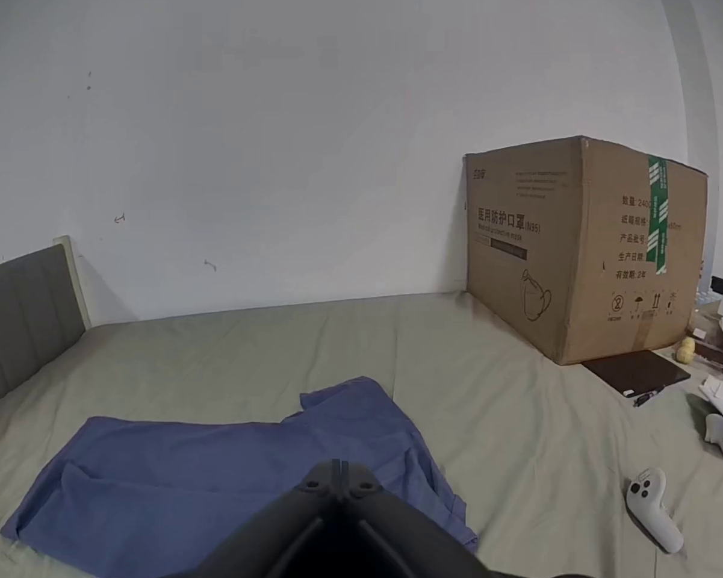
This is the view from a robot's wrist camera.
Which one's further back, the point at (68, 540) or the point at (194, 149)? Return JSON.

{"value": "point at (194, 149)"}

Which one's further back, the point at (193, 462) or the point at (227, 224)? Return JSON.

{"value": "point at (227, 224)"}

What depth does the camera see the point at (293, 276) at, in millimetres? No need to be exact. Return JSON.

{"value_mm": 1185}

